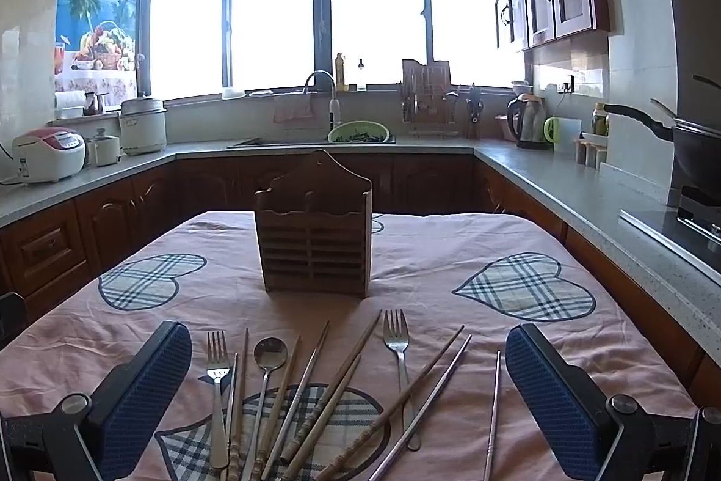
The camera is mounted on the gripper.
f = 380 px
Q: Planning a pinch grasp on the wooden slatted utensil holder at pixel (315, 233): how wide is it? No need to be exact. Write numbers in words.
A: fourteen centimetres
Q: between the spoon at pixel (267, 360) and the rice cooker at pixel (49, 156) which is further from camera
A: the rice cooker
